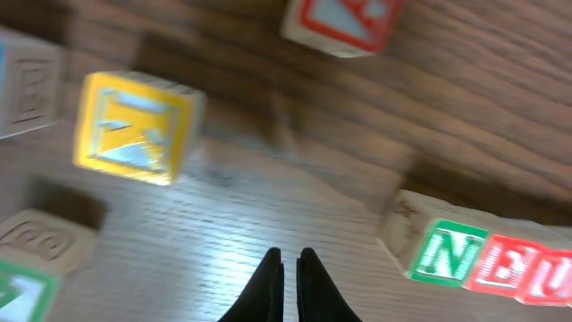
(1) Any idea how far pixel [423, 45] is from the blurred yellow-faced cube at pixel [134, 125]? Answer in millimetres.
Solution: 118 mm.
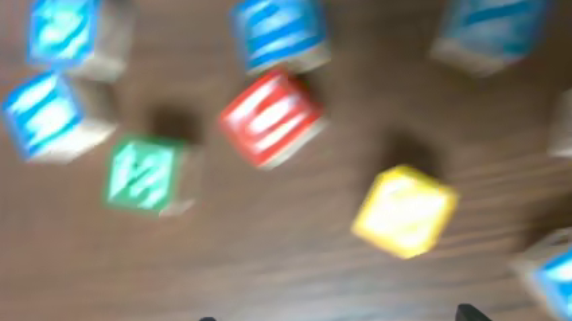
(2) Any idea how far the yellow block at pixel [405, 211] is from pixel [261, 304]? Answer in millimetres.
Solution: 92 mm.
